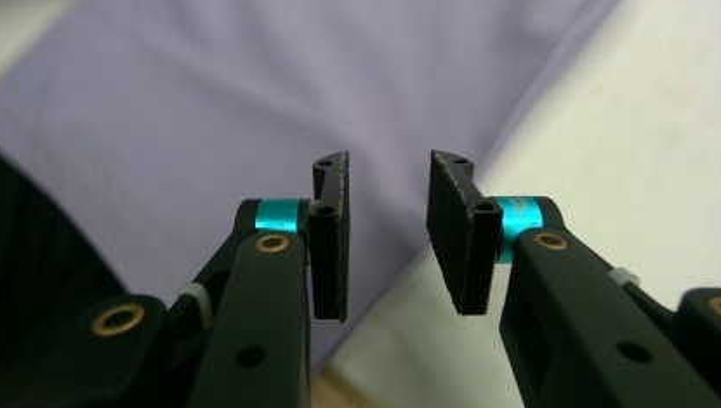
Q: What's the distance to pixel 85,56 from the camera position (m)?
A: 0.201 m
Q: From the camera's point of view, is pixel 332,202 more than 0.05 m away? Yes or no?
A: Yes
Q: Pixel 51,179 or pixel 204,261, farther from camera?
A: Pixel 51,179
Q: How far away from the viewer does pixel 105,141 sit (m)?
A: 0.167 m
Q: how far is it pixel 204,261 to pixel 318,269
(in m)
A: 0.066 m
